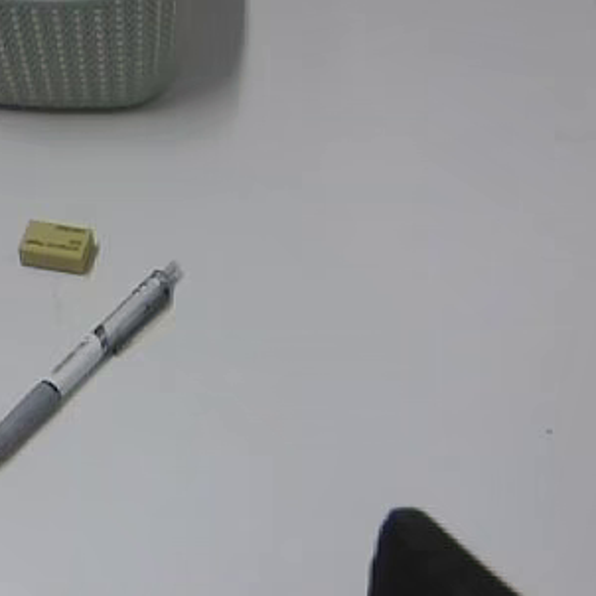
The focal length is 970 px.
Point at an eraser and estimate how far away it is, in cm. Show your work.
Location: (64, 247)
Edge pixels: (23, 241), (95, 253)
Size in the image = √((95 - 23)² + (253 - 241)²) = 73 px
True size ≈ 3.5 cm
Depth = focal length × true size / size in the image = 970 × 3.5 / 73 = 46.5 cm
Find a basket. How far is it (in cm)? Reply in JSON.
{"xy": [38, 28], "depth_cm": 48.9}
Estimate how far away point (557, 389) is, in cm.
41.8
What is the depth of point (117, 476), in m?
0.39
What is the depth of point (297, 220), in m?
0.48
